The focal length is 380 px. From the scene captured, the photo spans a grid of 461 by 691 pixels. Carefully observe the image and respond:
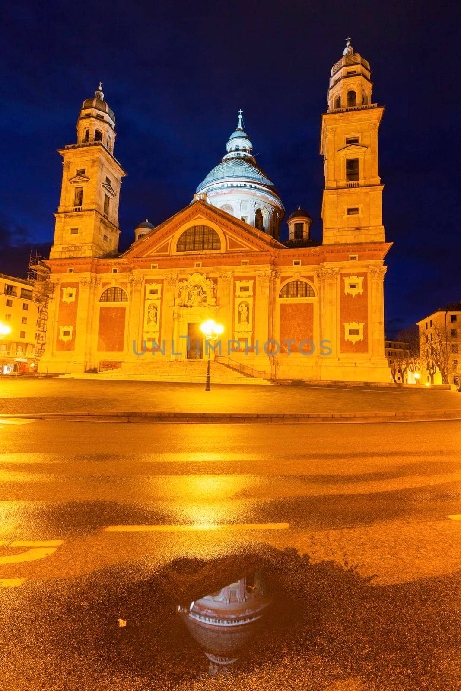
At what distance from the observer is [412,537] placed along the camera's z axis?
3836 mm

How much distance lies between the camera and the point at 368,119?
34125 mm

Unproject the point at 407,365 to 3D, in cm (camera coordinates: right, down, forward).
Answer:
(2340, 260, 5012)

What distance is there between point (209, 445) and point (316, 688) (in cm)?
657

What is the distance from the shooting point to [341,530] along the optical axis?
395 cm

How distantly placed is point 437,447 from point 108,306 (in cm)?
3354

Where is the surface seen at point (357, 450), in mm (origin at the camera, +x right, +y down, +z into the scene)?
(2701, 2237, 8070)

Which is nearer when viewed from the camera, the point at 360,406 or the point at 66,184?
the point at 360,406

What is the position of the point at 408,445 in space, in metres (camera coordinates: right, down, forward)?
(4.06, 2.28, 8.62)

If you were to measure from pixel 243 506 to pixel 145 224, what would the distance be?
45.7 metres

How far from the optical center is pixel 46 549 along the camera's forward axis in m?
3.47

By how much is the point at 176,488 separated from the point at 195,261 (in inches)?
1243

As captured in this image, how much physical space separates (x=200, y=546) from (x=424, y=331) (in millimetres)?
68653

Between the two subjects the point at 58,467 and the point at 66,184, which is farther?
the point at 66,184

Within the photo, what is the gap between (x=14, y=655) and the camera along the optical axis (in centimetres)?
213

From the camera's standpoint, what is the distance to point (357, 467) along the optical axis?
6578mm

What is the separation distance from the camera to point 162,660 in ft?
6.93

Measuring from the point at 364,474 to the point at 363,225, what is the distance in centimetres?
3088

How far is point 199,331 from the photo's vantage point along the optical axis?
35.7m

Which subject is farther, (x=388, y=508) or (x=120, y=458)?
(x=120, y=458)

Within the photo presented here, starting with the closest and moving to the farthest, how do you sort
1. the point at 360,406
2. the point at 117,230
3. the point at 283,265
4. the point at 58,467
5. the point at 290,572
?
the point at 290,572 < the point at 58,467 < the point at 360,406 < the point at 283,265 < the point at 117,230

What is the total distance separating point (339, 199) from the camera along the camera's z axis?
33.7 meters

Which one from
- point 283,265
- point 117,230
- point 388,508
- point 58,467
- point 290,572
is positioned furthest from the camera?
point 117,230
